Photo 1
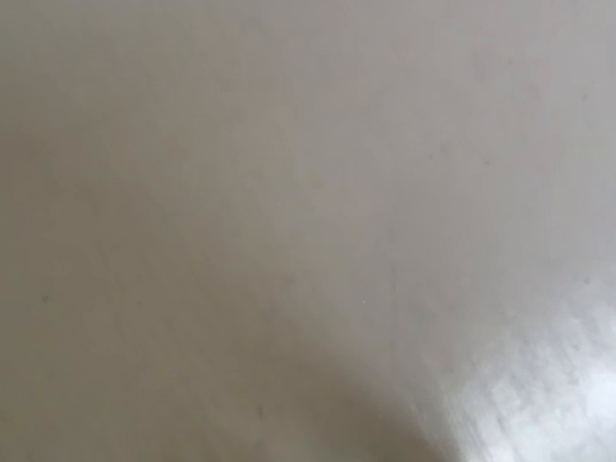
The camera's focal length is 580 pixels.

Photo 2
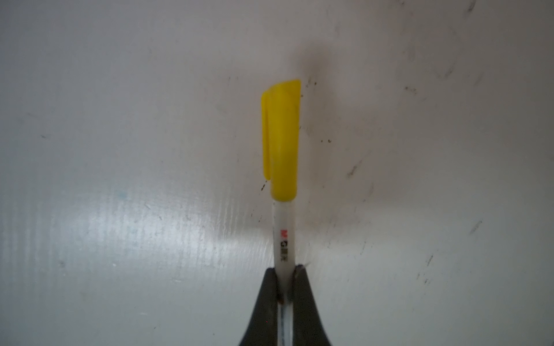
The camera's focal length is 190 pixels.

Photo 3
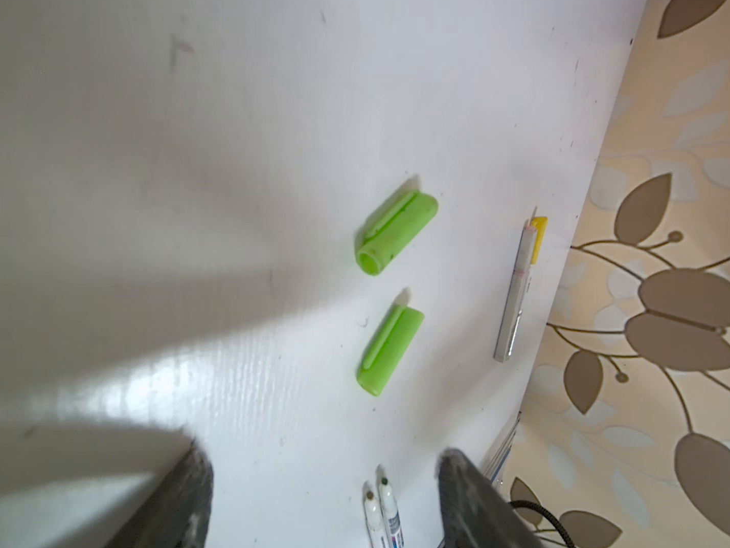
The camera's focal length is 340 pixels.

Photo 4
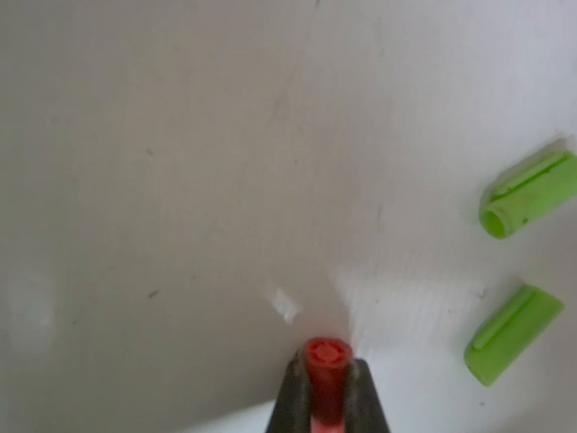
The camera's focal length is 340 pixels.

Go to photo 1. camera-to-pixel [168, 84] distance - 83 mm
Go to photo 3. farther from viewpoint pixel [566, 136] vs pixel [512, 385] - Pixel [512, 385]
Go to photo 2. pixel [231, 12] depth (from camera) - 94 mm
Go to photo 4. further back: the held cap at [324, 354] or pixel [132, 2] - The held cap at [324, 354]
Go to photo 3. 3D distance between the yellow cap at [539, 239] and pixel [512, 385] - 256 mm
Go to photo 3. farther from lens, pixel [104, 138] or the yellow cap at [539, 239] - The yellow cap at [539, 239]
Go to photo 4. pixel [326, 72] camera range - 72 mm
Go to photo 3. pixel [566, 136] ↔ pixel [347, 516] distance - 353 mm
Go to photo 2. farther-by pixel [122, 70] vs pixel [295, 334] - 29 mm
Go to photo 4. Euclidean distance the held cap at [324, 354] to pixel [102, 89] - 75 mm
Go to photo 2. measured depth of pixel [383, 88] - 119 mm
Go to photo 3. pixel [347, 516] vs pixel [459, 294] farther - Pixel [459, 294]
